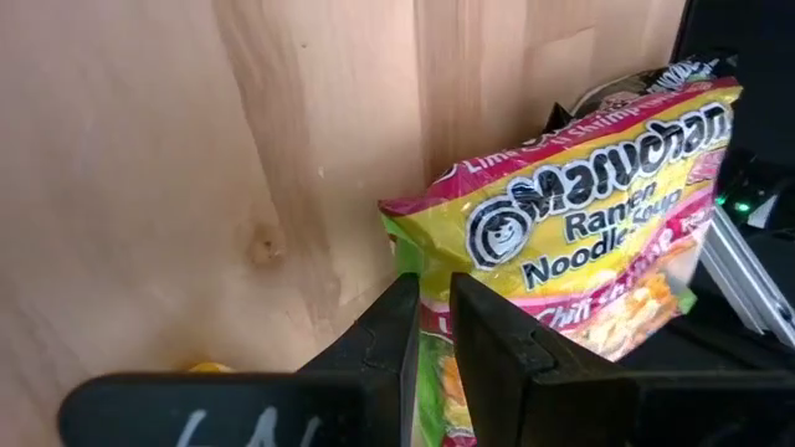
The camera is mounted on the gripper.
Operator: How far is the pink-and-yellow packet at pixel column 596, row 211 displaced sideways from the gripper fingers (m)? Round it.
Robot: Right: 0.05 meters.
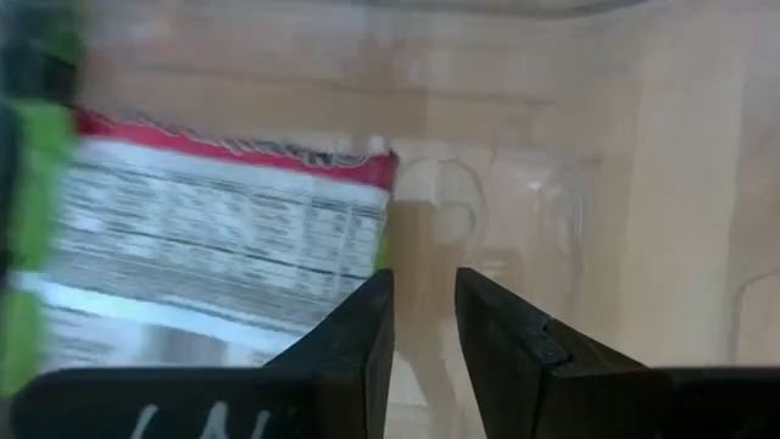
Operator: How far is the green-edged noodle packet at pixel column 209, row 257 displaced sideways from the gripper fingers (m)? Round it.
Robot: Left: 0.08 meters.
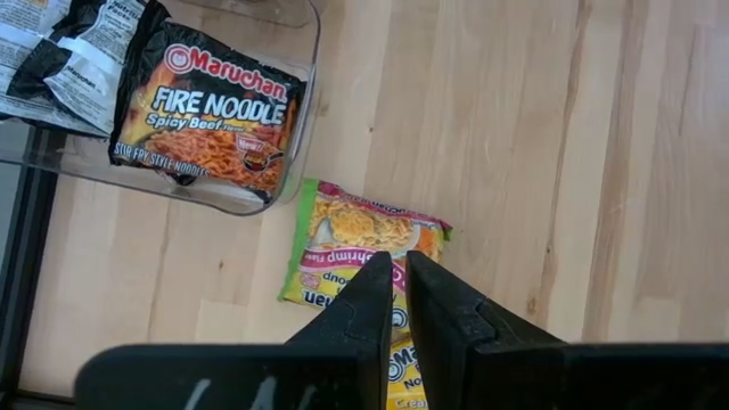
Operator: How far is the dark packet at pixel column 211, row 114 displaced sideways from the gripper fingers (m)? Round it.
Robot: Left: 0.14 meters.
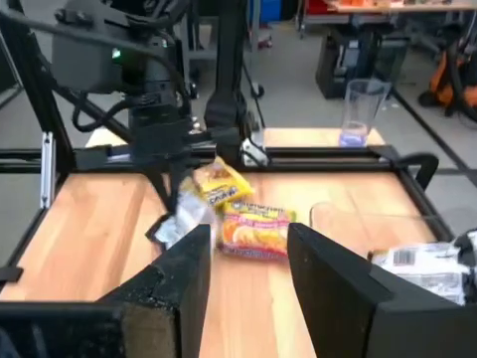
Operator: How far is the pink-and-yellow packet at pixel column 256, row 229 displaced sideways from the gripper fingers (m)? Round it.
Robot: Right: 0.06 meters.
